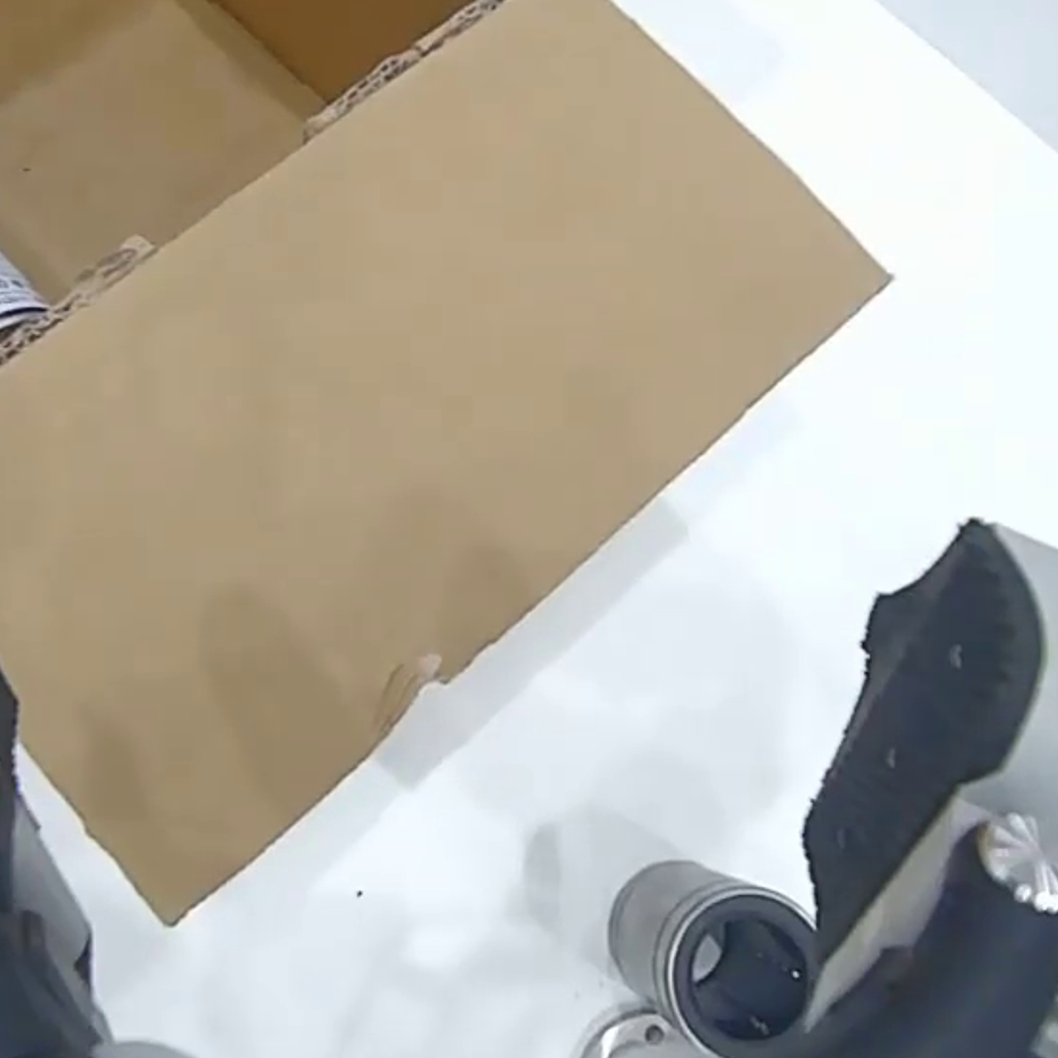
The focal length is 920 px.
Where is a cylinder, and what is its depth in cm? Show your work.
Location: (707, 947)
Endpoints: (662, 1016), (766, 887)
Size in pixels = sqrt((766 - 662)**2 + (1016 - 887)**2) = 166 px
True size ~ 4.9 cm
Distance = focal length * true size / size in pixels = 920 * 4.9 / 166 = 27.2 cm
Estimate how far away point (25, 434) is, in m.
0.201
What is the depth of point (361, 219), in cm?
21.7
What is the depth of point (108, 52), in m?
0.402
